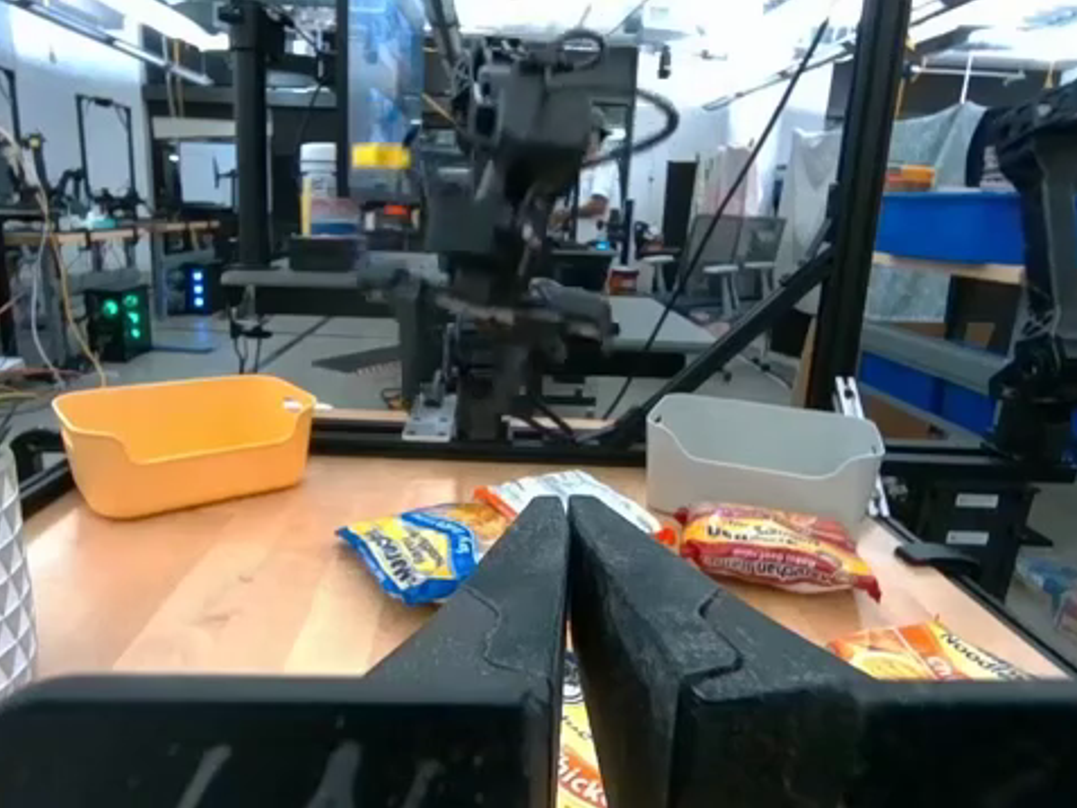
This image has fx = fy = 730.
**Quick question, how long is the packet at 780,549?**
126 millimeters

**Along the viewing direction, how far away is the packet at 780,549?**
506 millimeters

